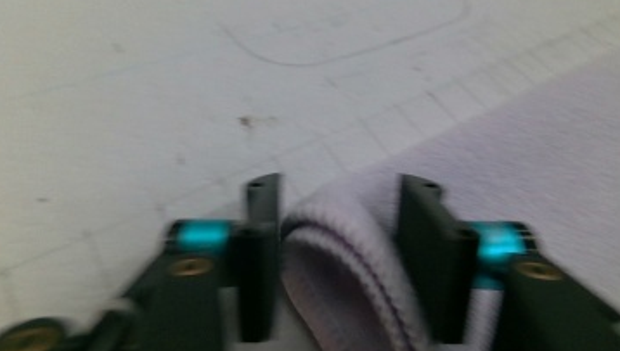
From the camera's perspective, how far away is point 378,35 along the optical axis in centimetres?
18.2

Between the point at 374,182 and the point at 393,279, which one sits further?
the point at 374,182

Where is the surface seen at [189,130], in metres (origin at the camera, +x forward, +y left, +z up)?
(0.127, 0.041, 0.015)

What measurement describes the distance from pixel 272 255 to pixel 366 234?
2.3cm

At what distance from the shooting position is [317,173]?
129mm

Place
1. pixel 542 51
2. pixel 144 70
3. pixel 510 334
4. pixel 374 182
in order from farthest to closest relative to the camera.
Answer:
pixel 542 51
pixel 144 70
pixel 374 182
pixel 510 334

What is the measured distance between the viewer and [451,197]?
4.65 inches

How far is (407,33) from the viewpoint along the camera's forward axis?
188mm

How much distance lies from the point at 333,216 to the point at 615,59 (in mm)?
224

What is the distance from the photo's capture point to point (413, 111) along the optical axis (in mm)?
157

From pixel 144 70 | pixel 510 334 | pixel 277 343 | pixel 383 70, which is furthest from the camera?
pixel 383 70

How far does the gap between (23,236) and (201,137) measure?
0.187 feet

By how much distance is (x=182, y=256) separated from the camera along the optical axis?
7.0cm

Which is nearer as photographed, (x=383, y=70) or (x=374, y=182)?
(x=374, y=182)

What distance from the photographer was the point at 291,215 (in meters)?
0.089

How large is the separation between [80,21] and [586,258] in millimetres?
197

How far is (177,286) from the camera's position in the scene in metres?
0.061

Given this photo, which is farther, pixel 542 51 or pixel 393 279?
pixel 542 51

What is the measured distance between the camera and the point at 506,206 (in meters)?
0.123

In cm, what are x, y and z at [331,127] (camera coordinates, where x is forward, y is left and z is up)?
(14.2, -0.8, 1.8)

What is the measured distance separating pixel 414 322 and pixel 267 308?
3.2 cm

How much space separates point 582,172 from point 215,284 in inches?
6.14

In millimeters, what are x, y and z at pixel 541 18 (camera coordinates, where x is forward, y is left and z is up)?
(228, -138, 94)
